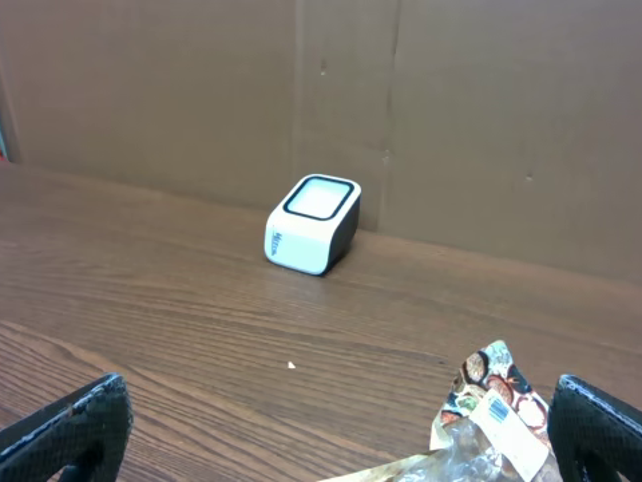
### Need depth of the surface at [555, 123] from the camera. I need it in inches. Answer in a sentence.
In this image, the depth of the surface at [555, 123] is roughly 20.0in.

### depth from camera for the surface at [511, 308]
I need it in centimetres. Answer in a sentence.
The depth of the surface at [511, 308] is 48.1cm.

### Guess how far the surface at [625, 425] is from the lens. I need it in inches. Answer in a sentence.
From the lens, the surface at [625, 425] is about 2.7in away.

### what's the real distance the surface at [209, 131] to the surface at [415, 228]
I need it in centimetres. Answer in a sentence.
A string stretched from the surface at [209, 131] to the surface at [415, 228] would measure 36.6cm.

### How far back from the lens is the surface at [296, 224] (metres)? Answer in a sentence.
Looking through the camera, the surface at [296, 224] is about 0.525m away.

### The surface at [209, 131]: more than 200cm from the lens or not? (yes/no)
No.

